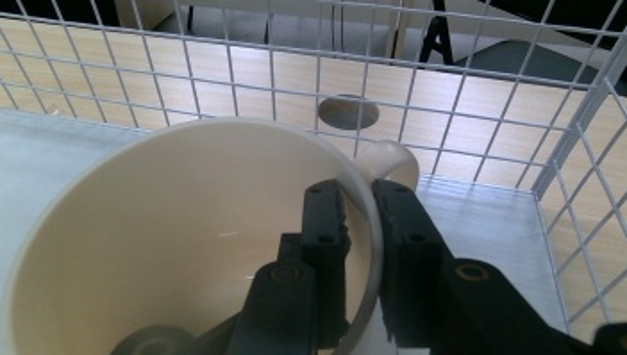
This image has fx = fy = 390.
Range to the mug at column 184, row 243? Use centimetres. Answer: 17.3
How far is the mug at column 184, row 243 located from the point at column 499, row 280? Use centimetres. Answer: 14.0
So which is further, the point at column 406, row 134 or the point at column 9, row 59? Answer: point at column 9, row 59
